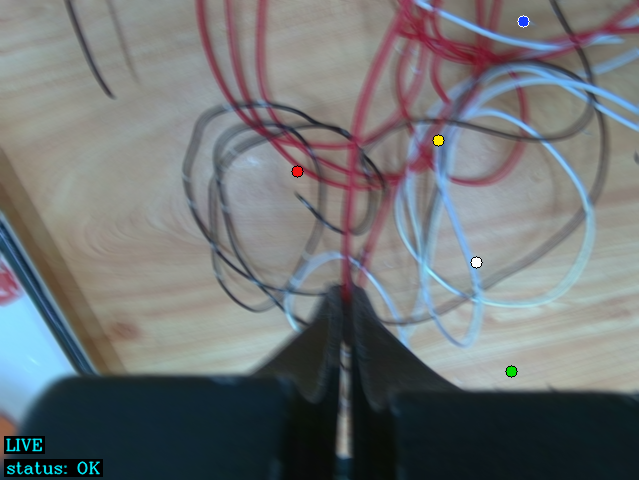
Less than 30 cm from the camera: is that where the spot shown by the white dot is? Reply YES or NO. YES
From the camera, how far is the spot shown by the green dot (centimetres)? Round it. 23 cm
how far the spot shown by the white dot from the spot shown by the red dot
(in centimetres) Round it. 10 cm
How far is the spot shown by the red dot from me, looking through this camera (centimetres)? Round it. 19 cm
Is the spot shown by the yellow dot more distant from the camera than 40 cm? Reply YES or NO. NO
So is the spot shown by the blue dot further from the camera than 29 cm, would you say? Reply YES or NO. NO
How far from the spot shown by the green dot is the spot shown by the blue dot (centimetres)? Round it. 18 cm
